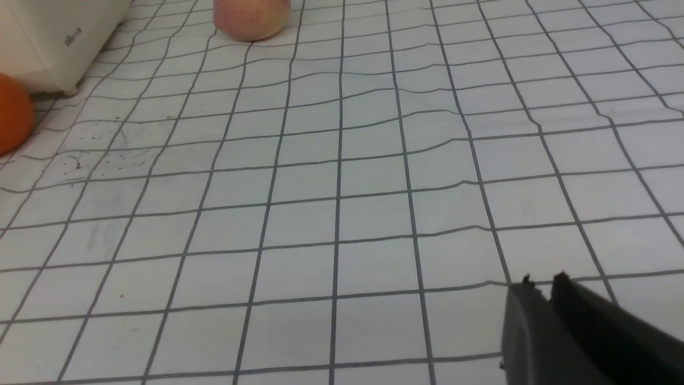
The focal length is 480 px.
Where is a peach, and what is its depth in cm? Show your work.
Position in the image: (250, 20)
Edges: (214, 20), (287, 20)
Size in the image = 287 − 214 = 73 px
True size ≈ 7.3 cm
Distance = focal length × true size ÷ size in the image = 480 × 7.3 ÷ 73 = 48.0 cm
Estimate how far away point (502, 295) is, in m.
0.256
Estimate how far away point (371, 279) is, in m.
0.274
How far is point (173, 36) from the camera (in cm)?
54.9
